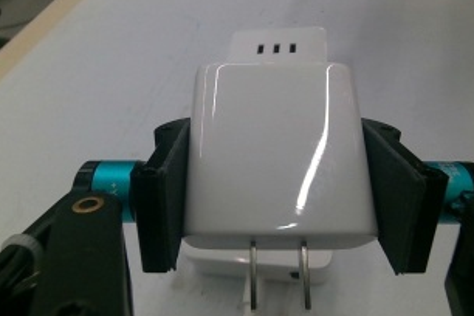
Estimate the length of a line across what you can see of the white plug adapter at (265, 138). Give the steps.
True span ≈ 4.8 cm
Opposite edges: (191, 138), (361, 138)
Span in pixels = 361 - 191 = 170 px
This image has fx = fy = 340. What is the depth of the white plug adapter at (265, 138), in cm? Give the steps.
Distance from the camera = focal length * true span / span in pixels = 340 * 4.8 / 170 = 9.6 cm
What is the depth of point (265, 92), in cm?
9.9
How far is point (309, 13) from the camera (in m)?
0.372
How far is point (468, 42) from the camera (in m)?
0.309
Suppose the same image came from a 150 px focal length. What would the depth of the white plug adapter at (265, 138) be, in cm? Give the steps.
Distance from the camera = focal length * true span / span in pixels = 150 * 4.8 / 170 = 4.2 cm
